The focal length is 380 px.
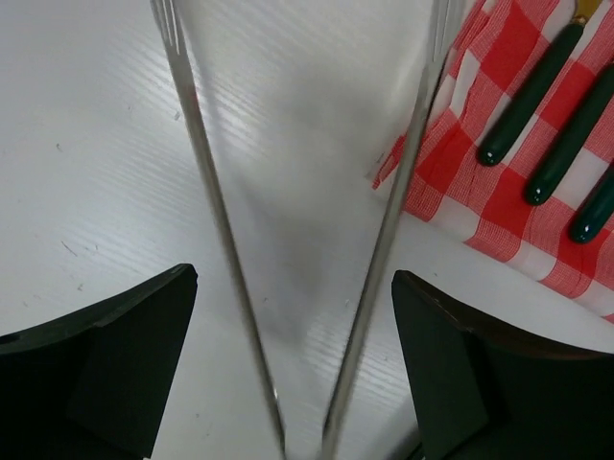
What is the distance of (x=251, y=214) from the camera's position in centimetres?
21.4

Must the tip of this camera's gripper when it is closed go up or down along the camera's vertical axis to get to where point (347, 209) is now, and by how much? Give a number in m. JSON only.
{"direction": "up", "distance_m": 0.031}

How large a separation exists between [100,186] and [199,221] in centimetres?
5.6

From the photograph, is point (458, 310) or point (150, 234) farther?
point (150, 234)

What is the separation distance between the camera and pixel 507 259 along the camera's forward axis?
0.22 meters

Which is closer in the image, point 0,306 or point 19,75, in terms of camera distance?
point 19,75

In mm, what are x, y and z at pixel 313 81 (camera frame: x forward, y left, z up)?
(197, -3, 79)

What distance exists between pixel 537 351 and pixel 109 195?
20.8 cm

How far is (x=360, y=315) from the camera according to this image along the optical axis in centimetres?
23.7

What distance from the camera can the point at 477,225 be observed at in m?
0.21

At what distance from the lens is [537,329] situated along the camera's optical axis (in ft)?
0.81

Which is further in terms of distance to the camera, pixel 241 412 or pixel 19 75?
pixel 241 412

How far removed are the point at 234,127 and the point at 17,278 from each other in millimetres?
153

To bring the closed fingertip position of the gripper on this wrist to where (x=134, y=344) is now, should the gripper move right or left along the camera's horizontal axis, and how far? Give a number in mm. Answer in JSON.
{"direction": "left", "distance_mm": 40}

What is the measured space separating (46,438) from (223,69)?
173 millimetres

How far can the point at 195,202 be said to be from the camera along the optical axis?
21.0 cm

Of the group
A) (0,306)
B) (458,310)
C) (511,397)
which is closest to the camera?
(511,397)

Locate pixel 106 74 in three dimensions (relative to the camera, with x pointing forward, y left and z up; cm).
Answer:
(18.9, 10.2, 8.1)

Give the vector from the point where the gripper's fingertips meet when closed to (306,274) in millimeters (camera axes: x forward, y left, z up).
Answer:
(77, -6, -8)

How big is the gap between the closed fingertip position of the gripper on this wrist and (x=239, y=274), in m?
0.08

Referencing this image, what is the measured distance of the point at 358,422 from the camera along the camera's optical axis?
0.26 metres

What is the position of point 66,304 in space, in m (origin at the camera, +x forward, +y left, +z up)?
(0.221, 0.143, -0.042)

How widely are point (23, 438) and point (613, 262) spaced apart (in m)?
0.29

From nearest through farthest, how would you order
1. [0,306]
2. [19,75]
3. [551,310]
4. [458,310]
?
[458,310] < [19,75] < [0,306] < [551,310]

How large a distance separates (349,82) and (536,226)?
13.7cm

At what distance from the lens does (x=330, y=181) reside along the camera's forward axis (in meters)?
0.21

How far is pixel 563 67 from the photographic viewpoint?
0.20 metres
